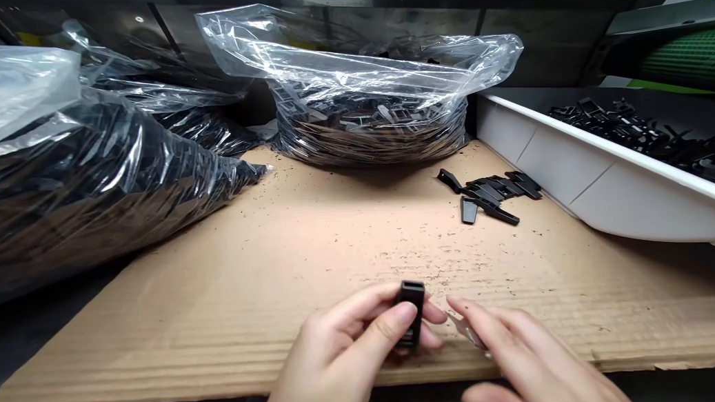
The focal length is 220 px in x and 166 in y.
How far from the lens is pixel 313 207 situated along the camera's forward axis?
0.289m

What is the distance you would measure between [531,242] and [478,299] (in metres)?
0.106

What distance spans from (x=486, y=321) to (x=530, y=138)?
1.065ft

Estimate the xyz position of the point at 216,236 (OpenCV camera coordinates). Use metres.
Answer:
(-0.153, 0.050, 0.260)

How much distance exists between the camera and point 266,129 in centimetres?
47.6

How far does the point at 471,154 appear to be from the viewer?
38.6cm

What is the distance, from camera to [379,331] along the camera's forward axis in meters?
0.126

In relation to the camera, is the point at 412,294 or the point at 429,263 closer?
the point at 412,294

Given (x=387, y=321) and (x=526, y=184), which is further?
(x=526, y=184)

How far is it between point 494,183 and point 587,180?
0.097 m

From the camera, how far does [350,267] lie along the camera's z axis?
217 millimetres

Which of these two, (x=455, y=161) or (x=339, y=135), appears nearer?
(x=339, y=135)

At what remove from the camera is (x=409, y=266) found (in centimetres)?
21.3

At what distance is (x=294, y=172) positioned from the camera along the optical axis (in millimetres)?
364

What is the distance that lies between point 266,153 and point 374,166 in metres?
0.213

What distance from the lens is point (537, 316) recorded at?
0.559ft

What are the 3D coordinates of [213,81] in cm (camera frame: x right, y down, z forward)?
(-25.1, -28.0, 38.9)

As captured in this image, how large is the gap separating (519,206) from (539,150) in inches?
4.45

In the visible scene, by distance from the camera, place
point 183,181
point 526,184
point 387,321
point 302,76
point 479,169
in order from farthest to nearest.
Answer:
point 479,169 > point 526,184 > point 183,181 > point 302,76 > point 387,321

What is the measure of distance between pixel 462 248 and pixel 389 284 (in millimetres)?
121

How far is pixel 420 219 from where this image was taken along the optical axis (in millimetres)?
259

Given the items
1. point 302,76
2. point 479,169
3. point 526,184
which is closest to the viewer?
point 302,76

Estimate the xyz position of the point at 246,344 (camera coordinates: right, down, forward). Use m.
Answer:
(-0.078, 0.135, 0.175)
